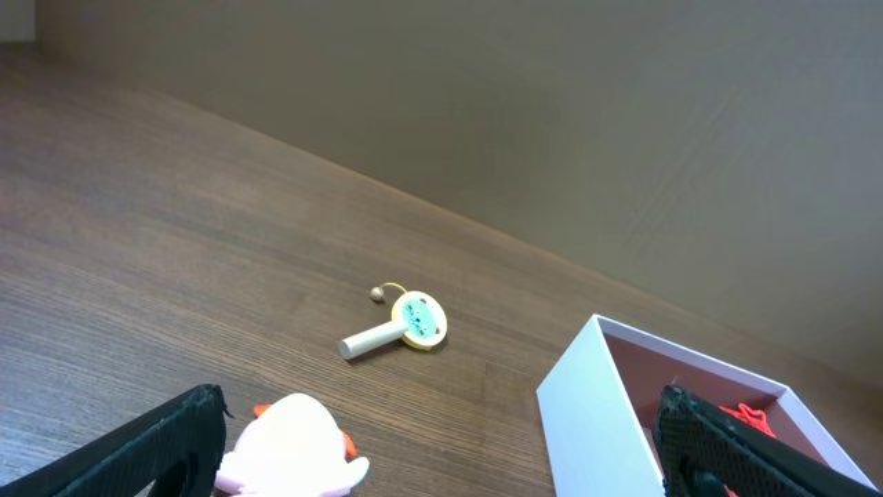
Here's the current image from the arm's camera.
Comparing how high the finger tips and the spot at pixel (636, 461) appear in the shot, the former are higher.
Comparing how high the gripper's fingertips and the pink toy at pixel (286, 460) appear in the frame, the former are higher.
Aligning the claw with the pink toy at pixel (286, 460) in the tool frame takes 2.9 in to the left and 4.2 in down.
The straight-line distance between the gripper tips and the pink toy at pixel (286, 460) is 5.8 in.
